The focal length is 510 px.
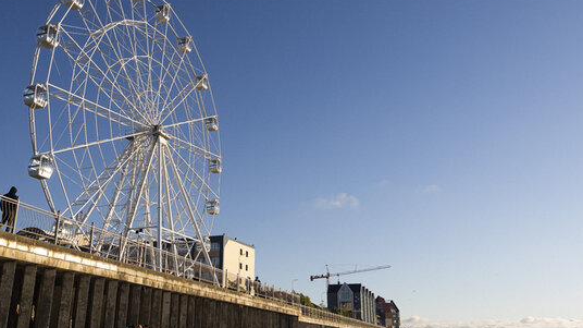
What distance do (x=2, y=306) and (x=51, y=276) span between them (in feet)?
7.67

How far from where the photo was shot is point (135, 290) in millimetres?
22008

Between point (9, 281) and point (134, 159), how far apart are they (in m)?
19.1

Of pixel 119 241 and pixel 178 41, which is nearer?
pixel 119 241

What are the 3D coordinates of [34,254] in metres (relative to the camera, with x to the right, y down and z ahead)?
(-8.45, 2.97, 16.38)

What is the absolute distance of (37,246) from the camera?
16555 millimetres

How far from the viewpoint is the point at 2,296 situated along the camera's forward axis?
14874mm

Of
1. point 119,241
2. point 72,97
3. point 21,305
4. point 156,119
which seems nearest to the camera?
point 21,305

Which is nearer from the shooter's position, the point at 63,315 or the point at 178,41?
the point at 63,315

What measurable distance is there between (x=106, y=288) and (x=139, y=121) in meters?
15.8

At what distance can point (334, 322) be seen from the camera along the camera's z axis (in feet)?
205

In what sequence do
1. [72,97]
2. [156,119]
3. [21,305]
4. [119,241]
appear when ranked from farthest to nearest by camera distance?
[156,119], [72,97], [119,241], [21,305]

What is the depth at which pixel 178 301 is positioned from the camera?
83.7ft

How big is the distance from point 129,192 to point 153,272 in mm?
10678

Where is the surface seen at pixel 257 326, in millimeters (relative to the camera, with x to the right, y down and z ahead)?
(-2497, 11662, 36171)

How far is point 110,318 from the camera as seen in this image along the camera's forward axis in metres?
19.7

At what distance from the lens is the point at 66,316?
686 inches

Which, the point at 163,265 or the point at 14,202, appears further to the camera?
the point at 163,265

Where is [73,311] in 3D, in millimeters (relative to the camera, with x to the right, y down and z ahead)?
(-8923, 6005, 20377)

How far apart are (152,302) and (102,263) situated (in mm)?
4369

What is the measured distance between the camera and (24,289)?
16.0 m

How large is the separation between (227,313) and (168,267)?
17.4 ft

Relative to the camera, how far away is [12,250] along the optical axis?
50.8 feet
